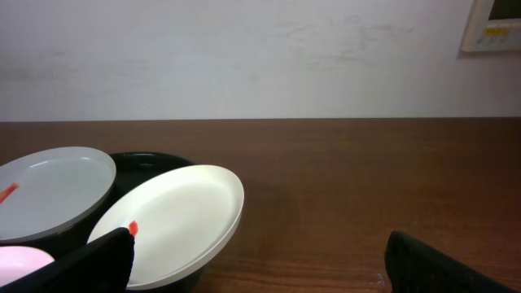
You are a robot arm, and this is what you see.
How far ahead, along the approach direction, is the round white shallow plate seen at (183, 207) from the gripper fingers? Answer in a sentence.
Projected onto the approach axis, the distance from the fingertips to the round white shallow plate seen at (183, 207) comes to 21.8 centimeters.
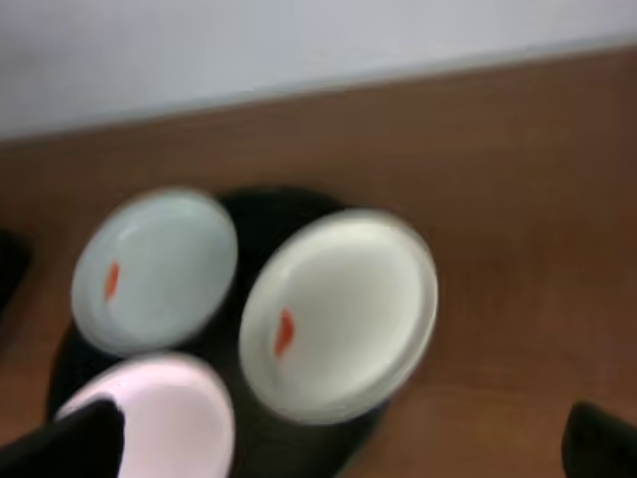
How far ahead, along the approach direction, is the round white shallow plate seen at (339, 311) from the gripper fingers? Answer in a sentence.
Projected onto the approach axis, the distance from the fingertips to the round white shallow plate seen at (339, 311) comes to 29.1 centimeters.
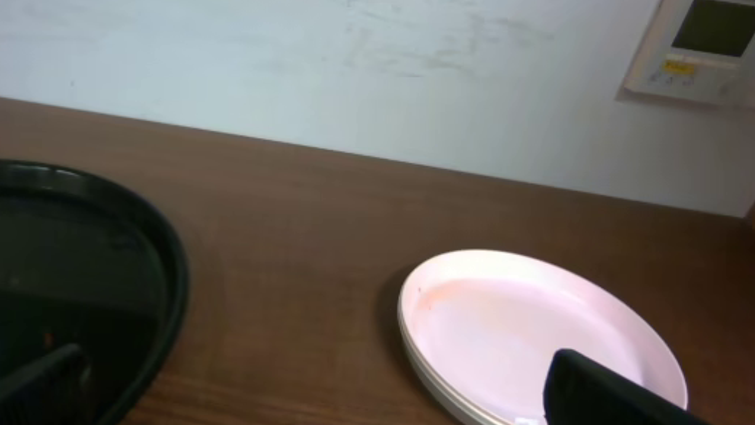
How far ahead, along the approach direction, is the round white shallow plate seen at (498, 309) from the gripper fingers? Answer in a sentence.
Projected onto the approach axis, the distance from the fingertips to the round white shallow plate seen at (498, 309) comes to 24.2 centimeters.
